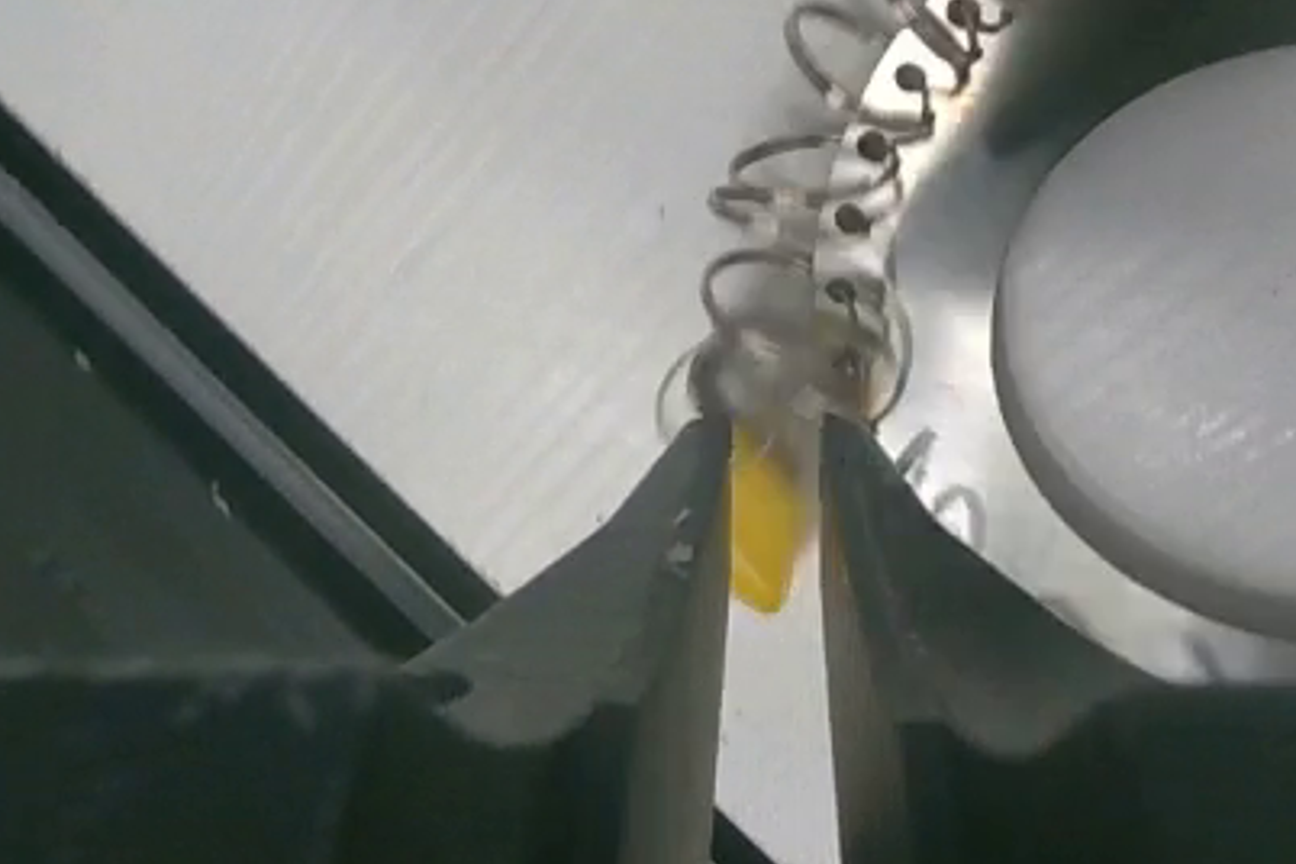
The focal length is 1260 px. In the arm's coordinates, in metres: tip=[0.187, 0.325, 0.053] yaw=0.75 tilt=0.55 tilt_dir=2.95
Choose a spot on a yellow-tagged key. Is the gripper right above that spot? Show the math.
Yellow-tagged key: pixel (768, 504)
Going straight down, the gripper lands at: (869, 304)
Error right in the image ≈ -0.014 m
Error up in the image ≈ -0.032 m
Image right, in the arm's axes = (cos(yaw), sin(yaw)) = (cos(0.75), sin(0.75)) = (0.732, 0.682)
Image up, in the arm's axes = (-sin(yaw), cos(yaw)) = (-0.682, 0.732)
Move = error right × image right + error up × image up = -0.014 × (0.732, 0.682) + (-0.032) × (-0.682, 0.732) = (0.012, -0.033) m
New position = tip + move = (0.187, 0.325) + (0.012, -0.033) = (0.199, 0.292) m
Distance to move = √(0.012² + (-0.033)²) = 0.035 m
Lined up (within 0.02 m)? 0.035 ≥ 0.02, so no
